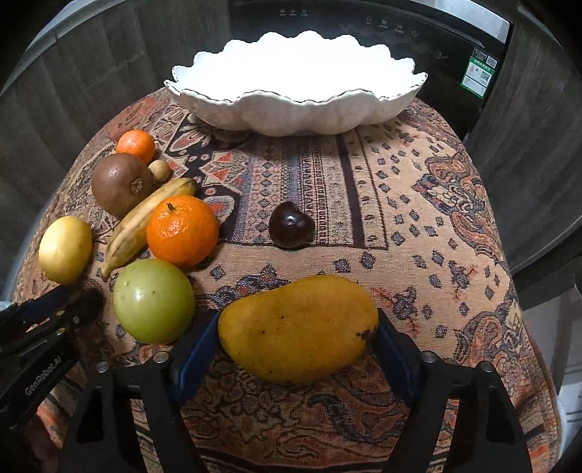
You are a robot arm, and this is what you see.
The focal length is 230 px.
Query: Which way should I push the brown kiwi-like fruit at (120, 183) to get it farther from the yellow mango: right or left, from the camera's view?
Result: left
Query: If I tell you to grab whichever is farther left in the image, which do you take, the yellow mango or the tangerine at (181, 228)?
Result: the tangerine
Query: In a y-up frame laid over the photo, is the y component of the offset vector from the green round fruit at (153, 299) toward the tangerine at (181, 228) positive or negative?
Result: positive
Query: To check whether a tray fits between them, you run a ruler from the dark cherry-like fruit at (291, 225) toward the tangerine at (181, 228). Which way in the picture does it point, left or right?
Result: left
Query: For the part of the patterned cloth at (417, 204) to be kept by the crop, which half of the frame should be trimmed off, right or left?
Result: left
